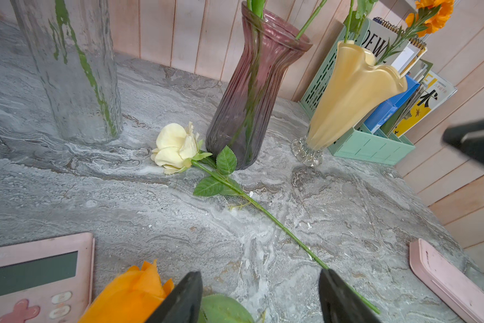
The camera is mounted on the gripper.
<question>If depth keying removed only the more distant of the green stem at (197, 164) and the pink calculator at (45, 269), would the pink calculator at (45, 269) disappear from the picture?</question>
<answer>no</answer>
<question>Tapping the green stem at (197, 164) on its right side as the camera sees it: will that move the green stem at (197, 164) away from the pink calculator at (45, 269)?</question>
<answer>no</answer>
<question>A mislabeled point sits on the green stem at (197, 164) although it was supposed to mark the pink calculator at (45, 269). Is the mistake an offset to the right or left?</question>
<answer>right</answer>
<question>Would the green stem at (197, 164) need a longer hook than the pink calculator at (45, 269) to pull it in to the camera?</question>
<answer>yes</answer>
